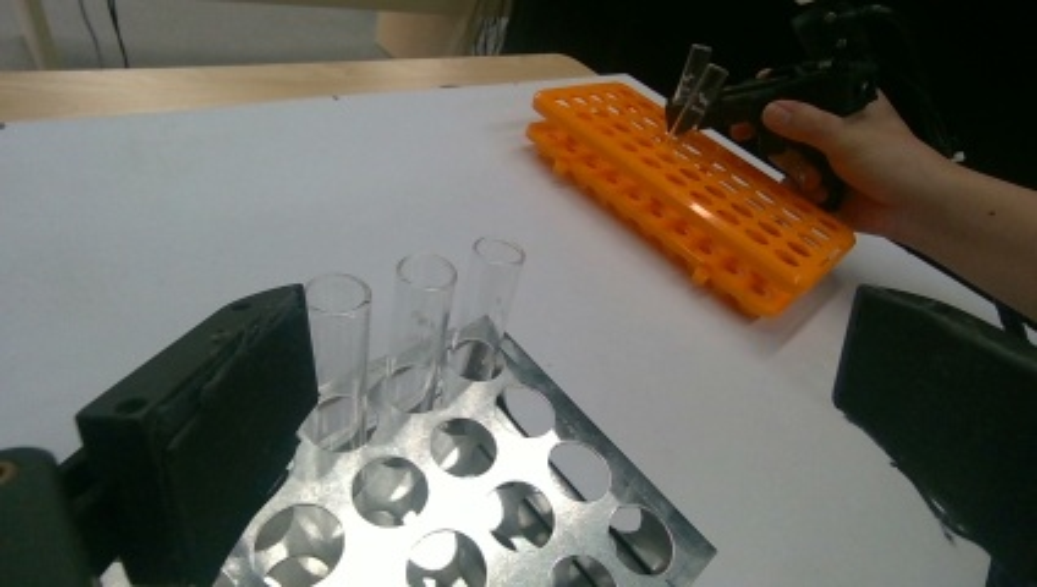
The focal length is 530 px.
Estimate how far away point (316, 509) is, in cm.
12.3
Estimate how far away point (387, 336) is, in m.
0.262
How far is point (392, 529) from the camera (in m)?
0.124
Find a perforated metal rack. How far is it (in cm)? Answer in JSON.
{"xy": [487, 495], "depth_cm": 13.7}
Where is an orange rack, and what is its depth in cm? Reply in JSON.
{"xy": [756, 243], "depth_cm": 33.6}
